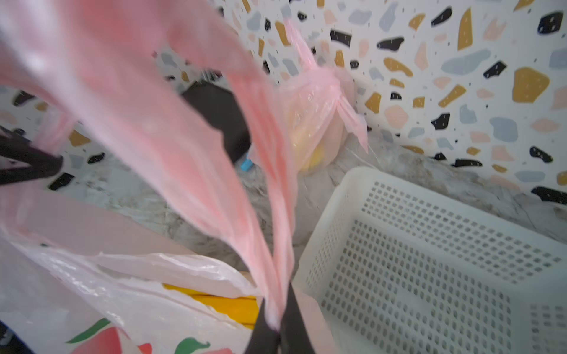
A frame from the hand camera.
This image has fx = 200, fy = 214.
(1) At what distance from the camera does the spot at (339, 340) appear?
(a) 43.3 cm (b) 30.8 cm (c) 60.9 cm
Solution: (b)
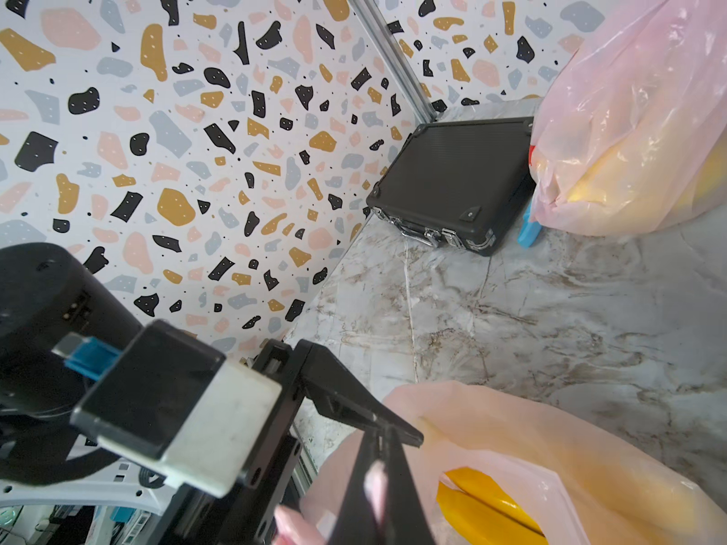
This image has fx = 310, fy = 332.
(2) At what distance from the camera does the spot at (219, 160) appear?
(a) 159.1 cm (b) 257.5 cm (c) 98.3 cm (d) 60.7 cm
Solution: (d)
